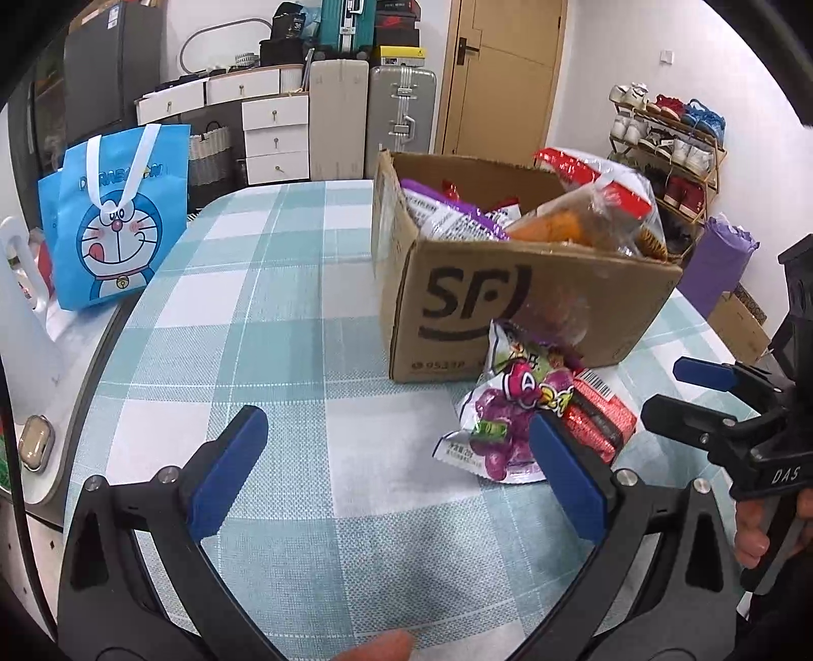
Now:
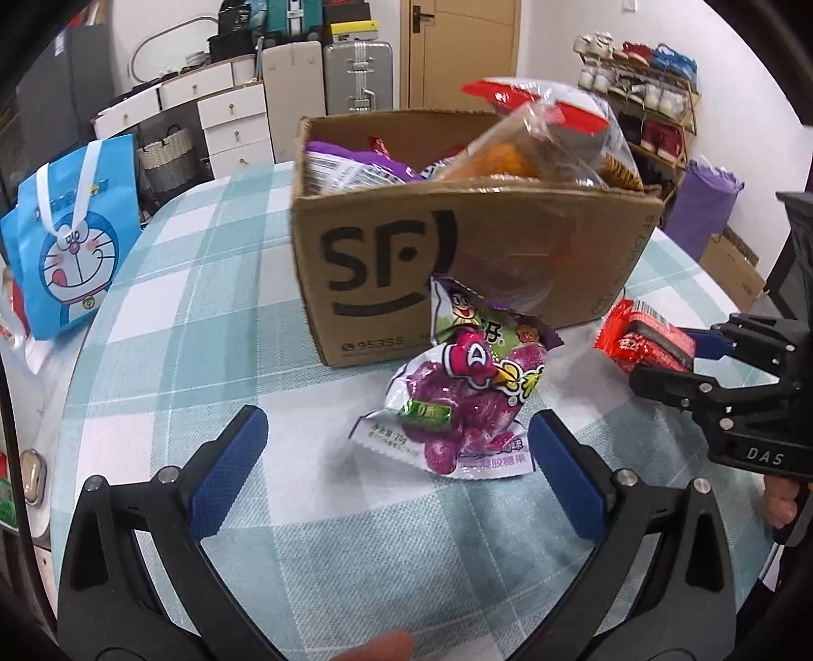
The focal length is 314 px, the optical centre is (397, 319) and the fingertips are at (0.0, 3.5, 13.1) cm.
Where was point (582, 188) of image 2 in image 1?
[623, 257]
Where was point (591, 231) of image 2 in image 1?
[624, 290]
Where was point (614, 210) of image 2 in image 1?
[643, 275]
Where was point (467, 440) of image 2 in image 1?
[515, 451]
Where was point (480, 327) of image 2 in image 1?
[527, 359]
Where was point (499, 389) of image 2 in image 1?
[542, 408]
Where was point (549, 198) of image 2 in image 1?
[599, 264]
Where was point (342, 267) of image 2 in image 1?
[438, 299]
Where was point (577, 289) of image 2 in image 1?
[605, 336]
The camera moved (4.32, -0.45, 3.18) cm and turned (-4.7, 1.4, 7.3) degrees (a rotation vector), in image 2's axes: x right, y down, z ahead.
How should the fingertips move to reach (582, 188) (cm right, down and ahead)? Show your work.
In image 1: (623, 257)
Lens distortion: too large to triangulate
Depth by eye ≈ 14.0 cm
Right of the camera ≈ 10.2 cm
Down from the camera ≈ -7.2 cm
Offset = (right, down, depth) - fingertips = (10.2, -7.2, 14.0) - (0.0, 3.5, 13.1) = (10.2, -10.7, 0.9) cm
Is that point where the fingertips would close? no
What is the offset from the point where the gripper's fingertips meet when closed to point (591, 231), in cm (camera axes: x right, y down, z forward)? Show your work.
In image 1: (624, 290)
Lens distortion: too large to triangulate
Depth by eye ≈ 16.0 cm
Right of the camera ≈ 11.9 cm
Down from the camera ≈ -5.4 cm
Offset = (right, down, depth) - fingertips = (11.9, -5.4, 16.0) - (0.0, 3.5, 13.1) = (11.9, -8.9, 2.9) cm
Is that point where the fingertips would close? no
